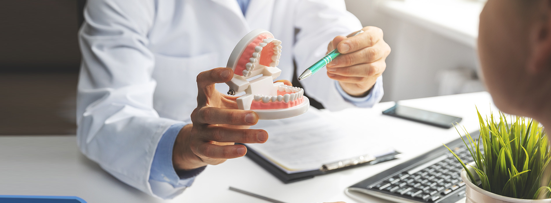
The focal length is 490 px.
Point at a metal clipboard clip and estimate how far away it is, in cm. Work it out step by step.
Location: (347, 163)
Edge pixels: (319, 169), (375, 157)
Apparent span = sqrt((375 - 319)**2 + (169 - 157)**2) = 57 px
True span ~ 8.1 cm
Depth = focal length * true span / apparent span = 490 * 8.1 / 57 = 69.6 cm
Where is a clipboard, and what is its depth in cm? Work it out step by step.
Location: (322, 169)
Edge pixels: (247, 157), (399, 155)
Apparent span = sqrt((399 - 247)**2 + (157 - 155)**2) = 152 px
True span ~ 21.6 cm
Depth = focal length * true span / apparent span = 490 * 21.6 / 152 = 69.6 cm
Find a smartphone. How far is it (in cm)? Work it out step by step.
Location: (422, 116)
Edge pixels: (382, 111), (460, 121)
Apparent span = sqrt((460 - 382)**2 + (121 - 111)**2) = 79 px
True span ~ 14.4 cm
Depth = focal length * true span / apparent span = 490 * 14.4 / 79 = 89.3 cm
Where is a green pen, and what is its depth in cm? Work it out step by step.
Location: (323, 61)
Edge pixels: (299, 80), (363, 30)
Apparent span = sqrt((363 - 299)**2 + (80 - 30)**2) = 81 px
True span ~ 9.7 cm
Depth = focal length * true span / apparent span = 490 * 9.7 / 81 = 58.7 cm
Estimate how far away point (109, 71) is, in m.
0.784
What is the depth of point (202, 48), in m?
0.942
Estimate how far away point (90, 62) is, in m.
0.804
